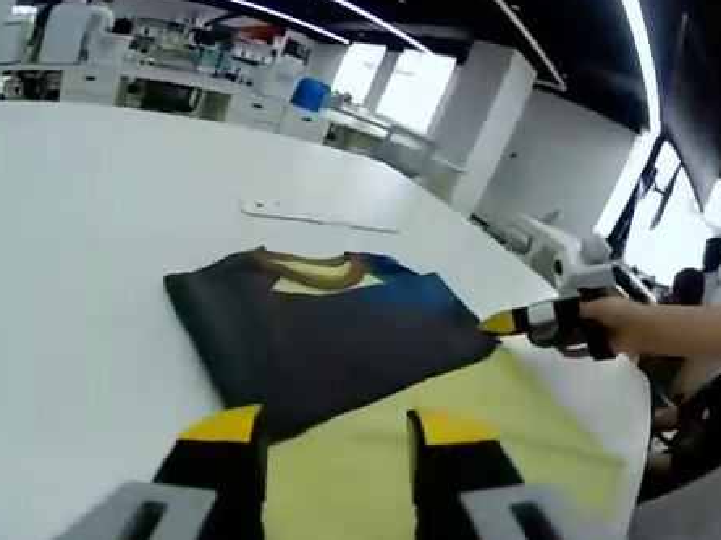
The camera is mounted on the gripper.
<question>Depth-wise, which is further back, the dark garment at x=319, y=325 or the spot at pixel x=364, y=230?</question>
<answer>It's the spot at pixel x=364, y=230.</answer>
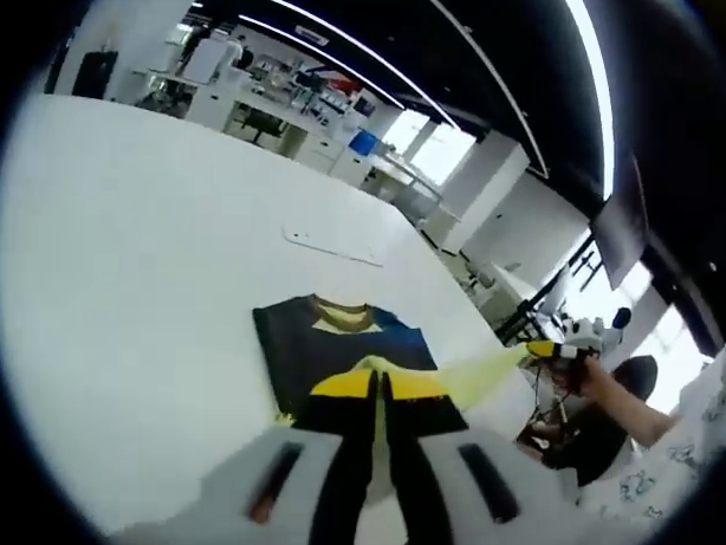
<question>Depth-wise, which is further back, the spot at pixel x=507, y=248 or the spot at pixel x=537, y=142?</question>
<answer>It's the spot at pixel x=507, y=248.</answer>
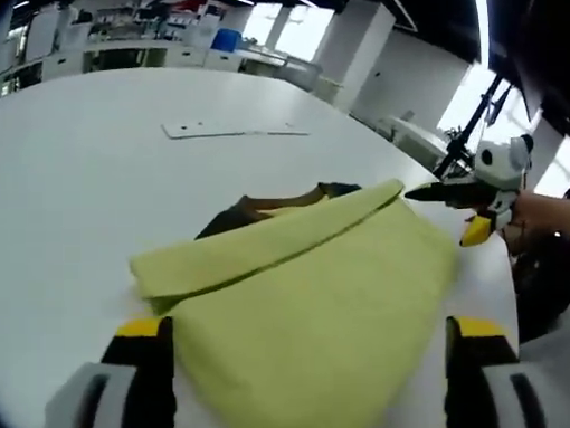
<question>Depth-wise, which is further back, the spot at pixel x=343, y=264 or the spot at pixel x=420, y=88?</question>
<answer>It's the spot at pixel x=420, y=88.</answer>
